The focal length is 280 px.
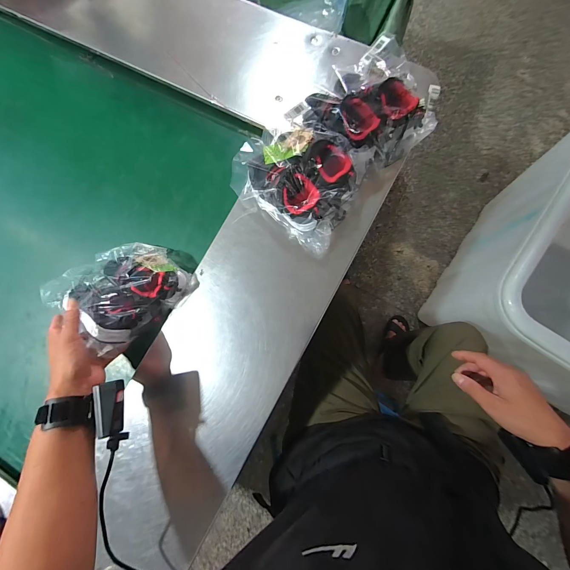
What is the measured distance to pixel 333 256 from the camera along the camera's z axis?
0.486m

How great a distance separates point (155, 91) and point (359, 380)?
2.535 ft

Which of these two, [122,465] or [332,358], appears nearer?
[122,465]

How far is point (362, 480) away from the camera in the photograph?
367mm

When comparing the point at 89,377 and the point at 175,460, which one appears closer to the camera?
the point at 89,377

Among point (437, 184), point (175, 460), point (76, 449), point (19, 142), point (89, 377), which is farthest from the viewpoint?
point (437, 184)

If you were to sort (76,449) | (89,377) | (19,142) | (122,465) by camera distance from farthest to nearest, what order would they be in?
(19,142) → (122,465) → (89,377) → (76,449)

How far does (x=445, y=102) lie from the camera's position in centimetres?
128.1

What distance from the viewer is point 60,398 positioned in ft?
1.186

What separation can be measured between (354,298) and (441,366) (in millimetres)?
535

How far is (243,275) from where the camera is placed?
1.639 ft

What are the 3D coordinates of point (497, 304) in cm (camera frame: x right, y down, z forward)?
(41.2, 3.8, 54.2)

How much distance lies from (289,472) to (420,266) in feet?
3.299

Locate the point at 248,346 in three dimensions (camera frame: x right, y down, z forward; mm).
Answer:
(-63, 108, 485)

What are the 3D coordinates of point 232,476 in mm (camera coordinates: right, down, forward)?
(-85, 310, 452)

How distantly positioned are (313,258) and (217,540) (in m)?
1.242

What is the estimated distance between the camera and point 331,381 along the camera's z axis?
59.1 cm

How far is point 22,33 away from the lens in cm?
67.0

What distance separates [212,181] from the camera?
563 millimetres

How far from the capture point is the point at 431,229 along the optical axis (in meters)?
1.219

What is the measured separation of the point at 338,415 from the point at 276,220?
40.9cm

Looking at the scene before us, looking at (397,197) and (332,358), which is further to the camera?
(397,197)

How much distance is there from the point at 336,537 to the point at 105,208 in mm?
650
